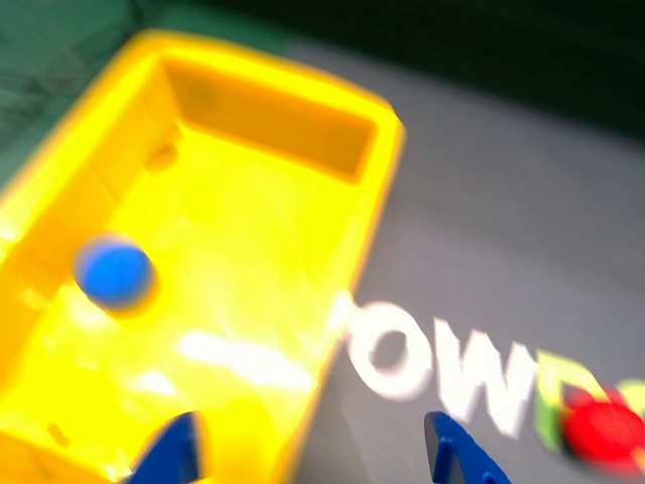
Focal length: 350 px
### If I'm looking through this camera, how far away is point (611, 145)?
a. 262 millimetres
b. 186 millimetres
a

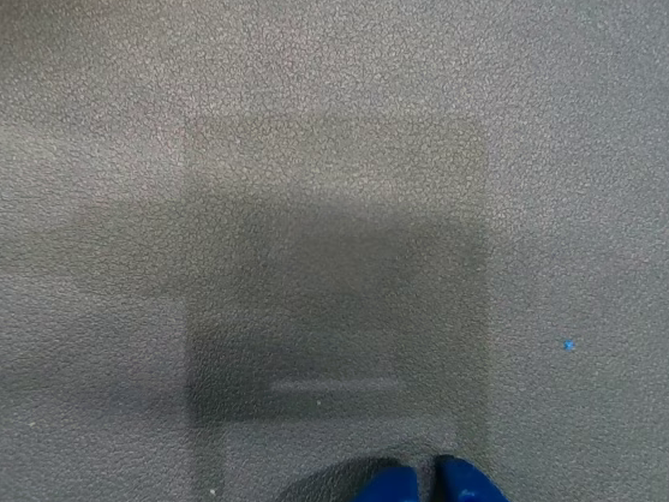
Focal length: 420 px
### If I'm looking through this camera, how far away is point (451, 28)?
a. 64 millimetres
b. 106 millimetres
b

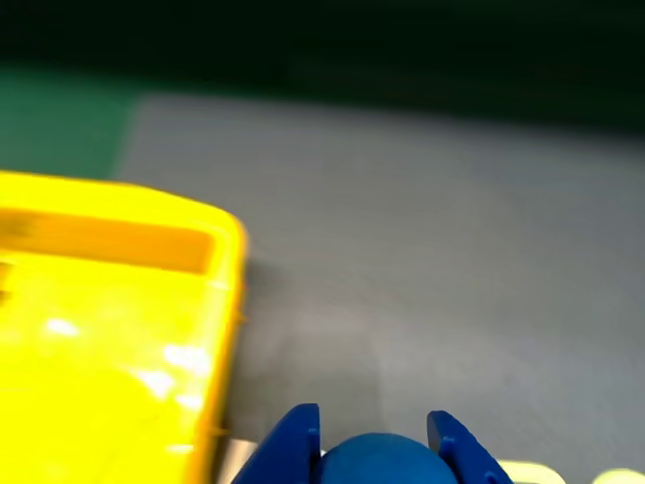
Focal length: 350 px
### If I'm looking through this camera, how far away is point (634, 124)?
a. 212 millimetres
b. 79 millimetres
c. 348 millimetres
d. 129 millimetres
a

